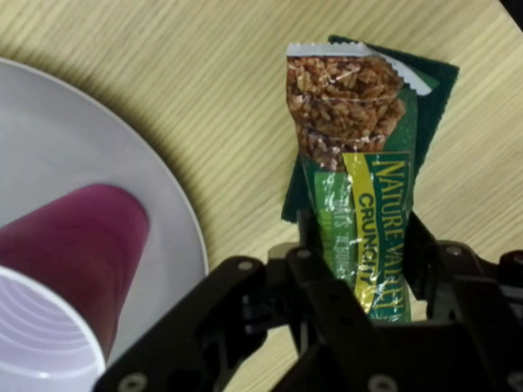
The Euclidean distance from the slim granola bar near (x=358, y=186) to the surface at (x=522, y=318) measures 66 mm.
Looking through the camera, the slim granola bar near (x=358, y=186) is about 147 mm away.
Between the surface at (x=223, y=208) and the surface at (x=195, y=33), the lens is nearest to the surface at (x=195, y=33).
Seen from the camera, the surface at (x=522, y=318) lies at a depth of 116 mm.
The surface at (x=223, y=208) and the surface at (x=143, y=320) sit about 105 mm from each other.
